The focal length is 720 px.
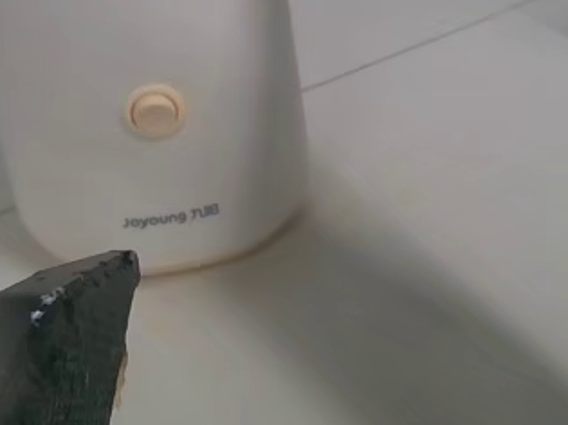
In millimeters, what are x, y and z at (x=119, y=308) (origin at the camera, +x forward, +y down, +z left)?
(92, 13, 21)

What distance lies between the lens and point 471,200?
1.081ft

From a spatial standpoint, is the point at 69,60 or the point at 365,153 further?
the point at 365,153

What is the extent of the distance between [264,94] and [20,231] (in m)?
0.134

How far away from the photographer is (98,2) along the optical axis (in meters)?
0.228

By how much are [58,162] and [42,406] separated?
0.682 feet

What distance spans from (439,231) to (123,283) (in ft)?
0.783

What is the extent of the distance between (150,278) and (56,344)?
227 millimetres

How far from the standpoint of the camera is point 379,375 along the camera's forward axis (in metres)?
0.254

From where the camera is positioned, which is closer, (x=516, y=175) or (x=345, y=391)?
(x=345, y=391)

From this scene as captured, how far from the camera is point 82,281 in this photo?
81 millimetres

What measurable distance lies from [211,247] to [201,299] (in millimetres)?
22

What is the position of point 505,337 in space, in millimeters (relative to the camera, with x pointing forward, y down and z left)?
(266, 48, -85)

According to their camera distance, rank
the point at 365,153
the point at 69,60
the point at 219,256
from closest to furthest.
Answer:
the point at 69,60, the point at 219,256, the point at 365,153

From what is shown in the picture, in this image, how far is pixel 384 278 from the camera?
0.293 meters

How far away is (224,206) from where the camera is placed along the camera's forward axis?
11.00 inches

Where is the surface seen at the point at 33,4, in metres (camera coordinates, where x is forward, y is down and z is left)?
(0.232, -0.068, 0.082)

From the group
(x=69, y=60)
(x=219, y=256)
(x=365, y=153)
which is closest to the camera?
(x=69, y=60)

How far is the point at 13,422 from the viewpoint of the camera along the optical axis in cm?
6.2

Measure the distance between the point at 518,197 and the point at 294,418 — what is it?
0.160 m

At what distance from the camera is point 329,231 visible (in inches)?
12.45

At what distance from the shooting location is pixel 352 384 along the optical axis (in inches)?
9.87
